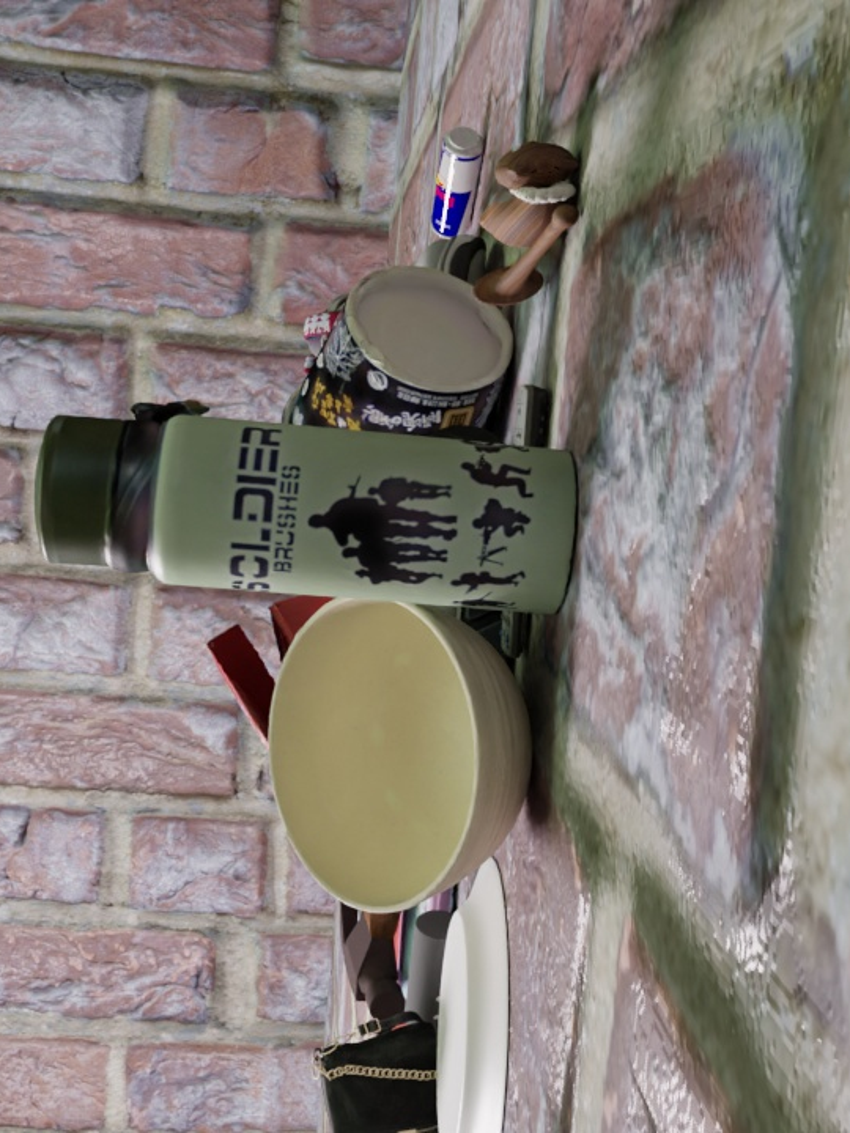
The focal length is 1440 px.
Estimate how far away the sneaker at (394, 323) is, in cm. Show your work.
Edge pixels: (305, 331), (509, 331)
Real size across the view ≈ 14.9 cm
Size in the image = 509 - 305 = 204 px
Distance from the camera = focal length × real size / size in the image = 1440 × 14.9 / 204 = 105.2 cm
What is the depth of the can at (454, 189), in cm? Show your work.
Edge pixels: (466, 127), (445, 239)
Real size across the view ≈ 9.2 cm
Size in the image = √((466 - 445)² + (239 - 127)²) = 114 px
Distance from the camera = focal length × real size / size in the image = 1440 × 9.2 / 114 = 116.2 cm
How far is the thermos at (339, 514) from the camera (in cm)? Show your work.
Edge pixels: (35, 483), (578, 528)
Real size across the view ≈ 24.2 cm
Size in the image = √((578 - 35)² + (528 - 483)²) = 545 px
Distance from the camera = focal length × real size / size in the image = 1440 × 24.2 / 545 = 63.9 cm
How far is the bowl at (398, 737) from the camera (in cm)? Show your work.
Edge pixels: (386, 600), (386, 914)
Real size across the view ≈ 15.3 cm
Size in the image = 914 - 600 = 314 px
Distance from the camera = focal length × real size / size in the image = 1440 × 15.3 / 314 = 70.2 cm
